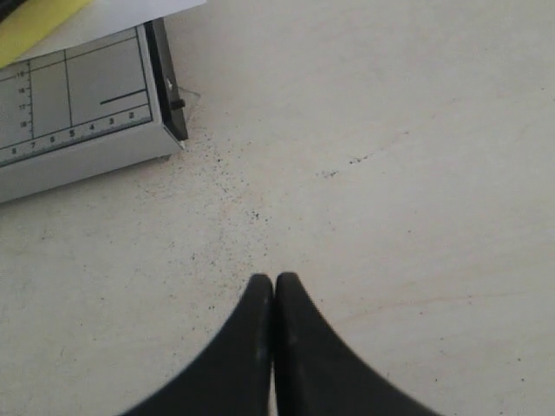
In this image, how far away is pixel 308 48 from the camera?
24.3 centimetres

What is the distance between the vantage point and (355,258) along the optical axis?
0.665ft

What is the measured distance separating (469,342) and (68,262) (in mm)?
199

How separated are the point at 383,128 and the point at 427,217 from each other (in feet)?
0.17

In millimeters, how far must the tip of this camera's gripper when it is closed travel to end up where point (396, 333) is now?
94

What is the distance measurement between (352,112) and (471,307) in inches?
4.31

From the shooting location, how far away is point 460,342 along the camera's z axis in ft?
0.61

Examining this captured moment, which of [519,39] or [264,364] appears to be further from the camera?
[519,39]

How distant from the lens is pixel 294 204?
0.22 metres

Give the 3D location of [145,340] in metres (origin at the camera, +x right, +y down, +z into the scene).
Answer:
(-0.063, 0.073, 0.208)

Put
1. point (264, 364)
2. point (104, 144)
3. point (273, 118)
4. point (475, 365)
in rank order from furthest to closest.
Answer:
point (273, 118)
point (104, 144)
point (475, 365)
point (264, 364)

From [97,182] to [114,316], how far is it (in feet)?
0.24

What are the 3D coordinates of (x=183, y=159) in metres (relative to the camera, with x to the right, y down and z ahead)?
(-0.051, -0.016, 0.234)

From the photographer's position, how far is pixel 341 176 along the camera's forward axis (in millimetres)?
216

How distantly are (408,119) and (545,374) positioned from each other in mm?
127

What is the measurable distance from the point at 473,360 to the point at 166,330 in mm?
139

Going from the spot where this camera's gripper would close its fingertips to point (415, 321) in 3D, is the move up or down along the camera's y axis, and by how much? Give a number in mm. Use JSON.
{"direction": "down", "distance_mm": 27}

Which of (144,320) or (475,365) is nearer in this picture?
(475,365)

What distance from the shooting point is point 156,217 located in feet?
0.74

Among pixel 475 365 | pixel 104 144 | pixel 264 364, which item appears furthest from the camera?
pixel 104 144

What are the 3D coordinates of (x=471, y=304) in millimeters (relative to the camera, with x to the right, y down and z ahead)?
(86, 50, 189)

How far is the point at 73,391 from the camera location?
0.21 m

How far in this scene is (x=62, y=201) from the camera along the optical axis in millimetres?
239

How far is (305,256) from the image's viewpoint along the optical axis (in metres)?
0.21

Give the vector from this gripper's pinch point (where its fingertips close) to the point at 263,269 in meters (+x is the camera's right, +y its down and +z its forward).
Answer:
(-0.006, 0.007, 0.089)

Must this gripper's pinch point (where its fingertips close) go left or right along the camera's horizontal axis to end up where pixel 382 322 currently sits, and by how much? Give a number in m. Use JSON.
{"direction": "right", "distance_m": 0.048}

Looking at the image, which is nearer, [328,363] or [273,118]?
[328,363]
